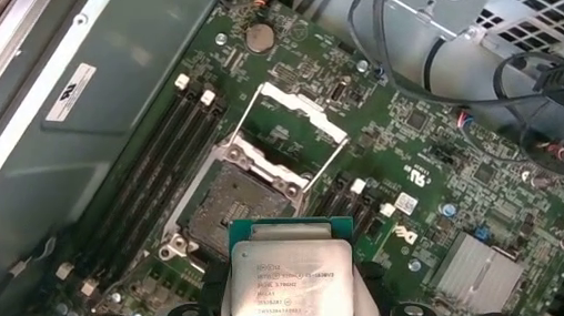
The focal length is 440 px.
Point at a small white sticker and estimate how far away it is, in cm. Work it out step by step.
Position in the image: (77, 84)
Endpoints: (53, 121), (88, 66)
Apparent span = √((88 - 53)² + (121 - 66)²) = 65 px
Actual span ≈ 3.0 cm
Distance = focal length × actual span / apparent span = 440 × 3.0 / 65 = 20.3 cm
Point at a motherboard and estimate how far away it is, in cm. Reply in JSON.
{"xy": [272, 121], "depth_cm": 30.7}
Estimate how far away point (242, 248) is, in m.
0.156
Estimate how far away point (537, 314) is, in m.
0.294
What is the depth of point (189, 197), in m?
0.302
